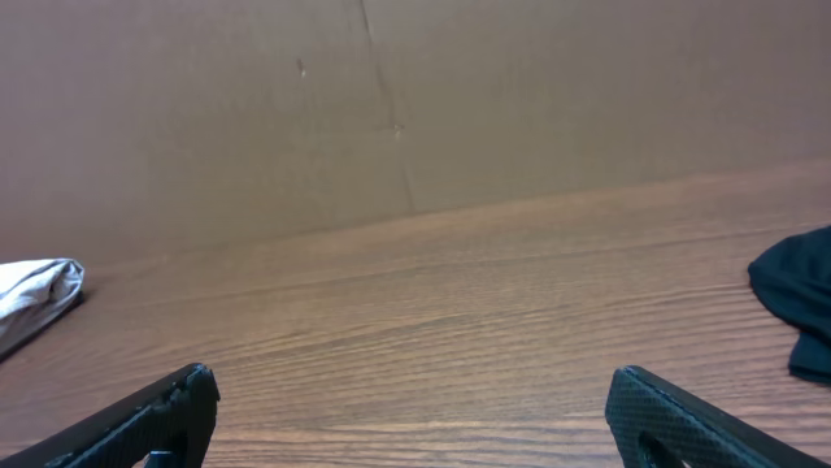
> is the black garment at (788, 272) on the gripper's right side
Yep.
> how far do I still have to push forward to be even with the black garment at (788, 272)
23.1 cm.
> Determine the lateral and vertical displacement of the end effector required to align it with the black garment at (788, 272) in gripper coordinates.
31.1 cm right, then 10.3 cm down.
